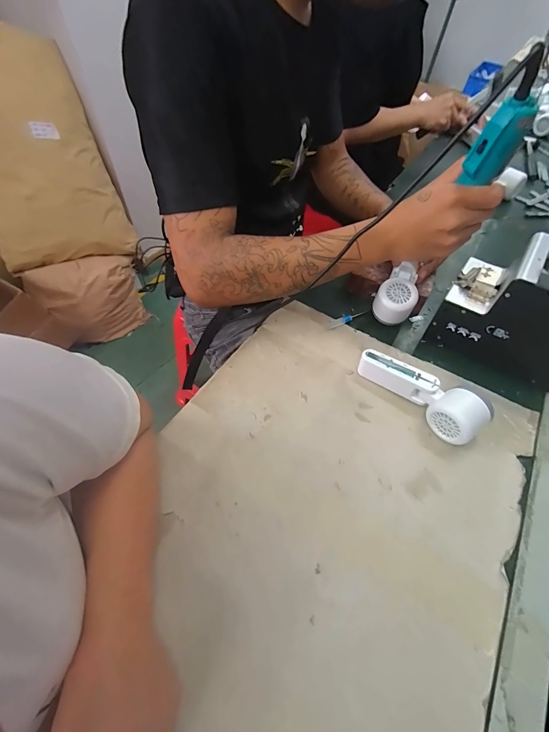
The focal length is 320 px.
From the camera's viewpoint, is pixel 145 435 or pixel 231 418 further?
pixel 231 418

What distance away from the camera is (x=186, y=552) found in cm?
32.6

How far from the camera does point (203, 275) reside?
425 millimetres

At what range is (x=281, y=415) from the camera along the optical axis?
0.42 metres

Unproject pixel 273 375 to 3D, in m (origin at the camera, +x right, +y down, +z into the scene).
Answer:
(-0.002, 0.014, 0.455)

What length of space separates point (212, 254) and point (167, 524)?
32.0 centimetres

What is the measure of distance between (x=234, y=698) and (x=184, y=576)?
0.332 feet

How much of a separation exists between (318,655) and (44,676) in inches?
8.37

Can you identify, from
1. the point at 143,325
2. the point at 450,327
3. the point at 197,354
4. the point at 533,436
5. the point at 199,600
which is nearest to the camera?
the point at 199,600

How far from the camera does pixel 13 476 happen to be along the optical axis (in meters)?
0.16

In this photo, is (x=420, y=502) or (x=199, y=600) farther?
(x=420, y=502)

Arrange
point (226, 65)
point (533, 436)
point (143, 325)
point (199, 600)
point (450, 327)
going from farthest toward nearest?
point (143, 325), point (450, 327), point (533, 436), point (226, 65), point (199, 600)

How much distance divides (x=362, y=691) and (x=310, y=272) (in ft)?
1.41

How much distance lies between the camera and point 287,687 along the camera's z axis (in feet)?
0.91

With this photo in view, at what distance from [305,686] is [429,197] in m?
0.51

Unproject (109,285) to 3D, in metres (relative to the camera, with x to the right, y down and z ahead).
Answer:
(-0.620, -0.304, 1.210)

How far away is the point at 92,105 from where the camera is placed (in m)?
1.01

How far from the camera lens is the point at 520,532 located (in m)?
0.34

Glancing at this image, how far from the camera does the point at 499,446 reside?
0.41 metres

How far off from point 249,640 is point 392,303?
17.18 inches

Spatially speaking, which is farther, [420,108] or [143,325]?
[143,325]

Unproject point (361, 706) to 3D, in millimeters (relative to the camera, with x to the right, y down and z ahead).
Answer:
(73, 285, 269)

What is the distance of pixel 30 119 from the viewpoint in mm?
945
